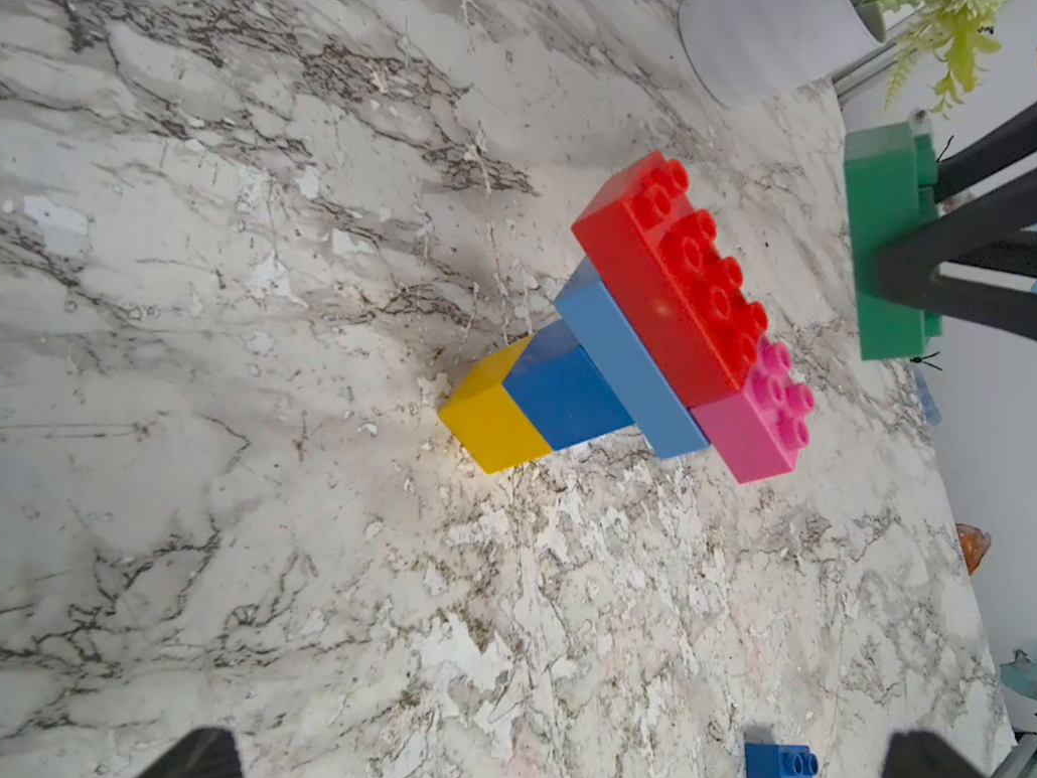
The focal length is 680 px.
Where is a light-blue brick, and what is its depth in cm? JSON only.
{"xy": [584, 304], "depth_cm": 20.1}
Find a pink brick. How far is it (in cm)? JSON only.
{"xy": [752, 422], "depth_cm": 20.2}
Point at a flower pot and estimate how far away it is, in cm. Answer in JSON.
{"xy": [772, 23], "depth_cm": 47.9}
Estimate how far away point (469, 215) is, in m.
0.31
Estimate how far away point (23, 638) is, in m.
0.16
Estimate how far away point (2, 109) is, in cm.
18.7
